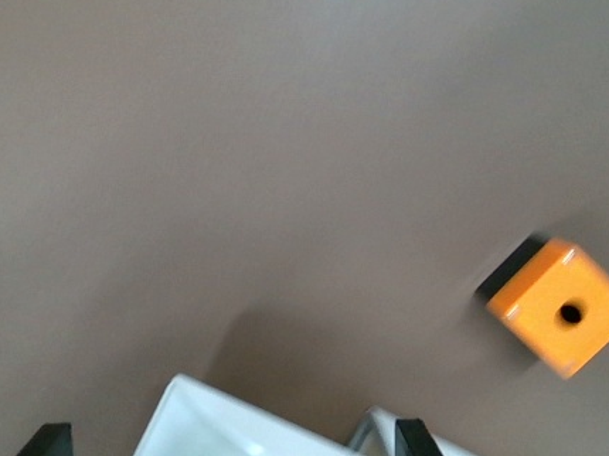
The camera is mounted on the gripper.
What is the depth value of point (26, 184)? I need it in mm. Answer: Point (26, 184) sits about 449 mm away.
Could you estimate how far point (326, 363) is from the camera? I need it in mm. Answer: It's 495 mm away.
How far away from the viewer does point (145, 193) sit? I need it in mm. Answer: Maybe 457 mm.
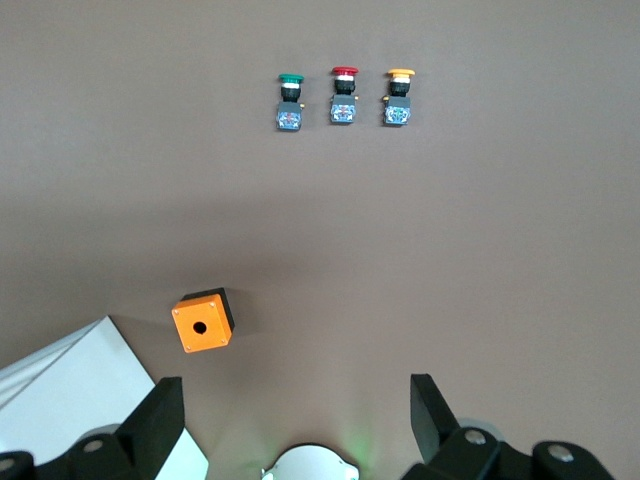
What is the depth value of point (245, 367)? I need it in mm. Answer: Point (245, 367) sits about 705 mm away.
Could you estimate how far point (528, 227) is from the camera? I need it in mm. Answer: It's 644 mm away.
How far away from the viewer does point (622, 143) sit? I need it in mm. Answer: Maybe 609 mm.
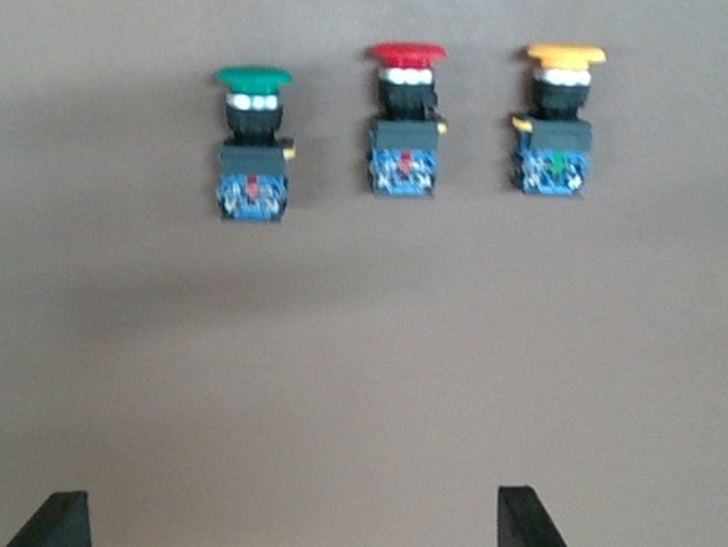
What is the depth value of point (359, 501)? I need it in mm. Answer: Point (359, 501) sits about 454 mm away.
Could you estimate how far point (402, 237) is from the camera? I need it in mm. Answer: It's 401 mm away.
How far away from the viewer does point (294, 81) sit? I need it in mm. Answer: Maybe 368 mm.
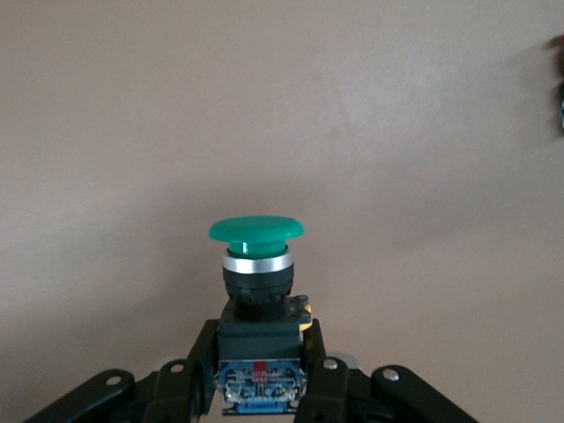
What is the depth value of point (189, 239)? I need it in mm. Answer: Point (189, 239) sits about 294 mm away.
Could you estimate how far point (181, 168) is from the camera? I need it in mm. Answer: It's 285 mm away.
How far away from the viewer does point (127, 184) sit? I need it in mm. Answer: Maybe 286 mm.
